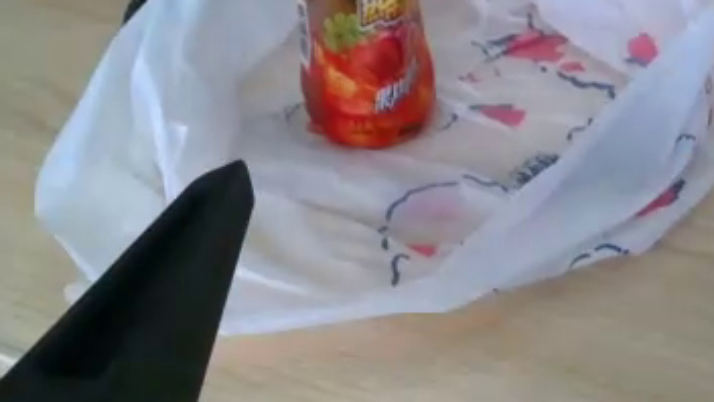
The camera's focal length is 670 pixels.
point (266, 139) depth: 12.7 in
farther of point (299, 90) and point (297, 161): point (299, 90)
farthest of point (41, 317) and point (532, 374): point (41, 317)
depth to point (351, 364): 9.1 in
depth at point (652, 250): 9.9 in
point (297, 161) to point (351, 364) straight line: 4.3 in
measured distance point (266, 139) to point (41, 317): 4.6 in
